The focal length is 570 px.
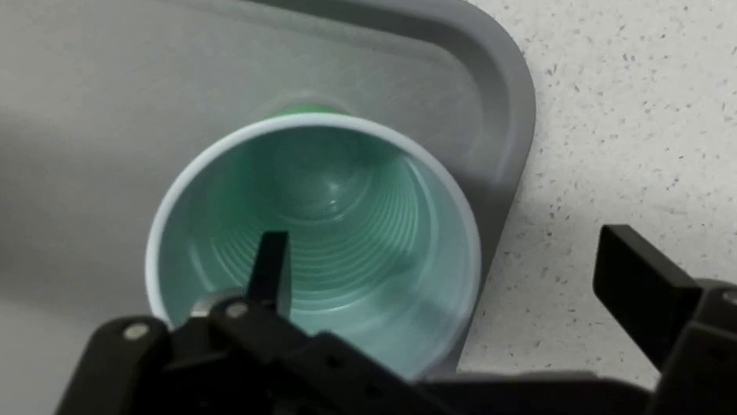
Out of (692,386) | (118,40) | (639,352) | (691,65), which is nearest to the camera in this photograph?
(692,386)

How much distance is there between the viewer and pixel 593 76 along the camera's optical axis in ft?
0.912

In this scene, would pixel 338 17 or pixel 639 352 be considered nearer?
pixel 338 17

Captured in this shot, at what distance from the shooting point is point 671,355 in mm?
95

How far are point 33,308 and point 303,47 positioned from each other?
0.638ft

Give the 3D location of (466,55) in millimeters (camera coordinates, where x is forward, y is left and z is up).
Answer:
(265, -45, 70)

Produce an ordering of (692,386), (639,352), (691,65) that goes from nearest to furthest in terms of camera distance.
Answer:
(692,386) → (691,65) → (639,352)

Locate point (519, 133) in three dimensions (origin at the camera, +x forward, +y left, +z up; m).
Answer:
(0.278, -0.072, 0.036)

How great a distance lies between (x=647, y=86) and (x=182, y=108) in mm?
222

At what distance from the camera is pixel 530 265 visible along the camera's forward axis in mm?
309

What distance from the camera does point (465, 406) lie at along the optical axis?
9.1cm

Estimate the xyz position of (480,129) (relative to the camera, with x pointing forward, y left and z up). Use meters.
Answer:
(0.278, -0.054, 0.037)

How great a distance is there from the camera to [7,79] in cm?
25.0

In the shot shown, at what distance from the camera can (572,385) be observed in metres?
0.097

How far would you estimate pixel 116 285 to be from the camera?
0.951 ft

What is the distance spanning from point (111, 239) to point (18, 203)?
0.155 ft

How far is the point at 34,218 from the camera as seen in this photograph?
27.4cm

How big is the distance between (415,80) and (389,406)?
0.207 metres

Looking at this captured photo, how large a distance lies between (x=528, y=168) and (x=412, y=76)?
0.250ft

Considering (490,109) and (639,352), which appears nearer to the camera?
(490,109)

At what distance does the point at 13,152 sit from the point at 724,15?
0.339 meters

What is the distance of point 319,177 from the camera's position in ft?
0.884
